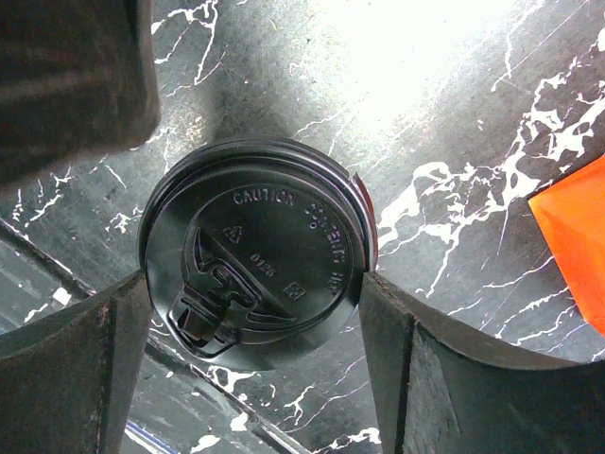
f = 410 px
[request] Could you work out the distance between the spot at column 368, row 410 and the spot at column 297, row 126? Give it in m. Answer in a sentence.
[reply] They're about 0.223 m apart.
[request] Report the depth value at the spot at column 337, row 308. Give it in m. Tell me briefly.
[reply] Somewhere near 0.152 m.
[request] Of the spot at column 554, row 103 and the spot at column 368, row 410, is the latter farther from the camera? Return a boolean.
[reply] true
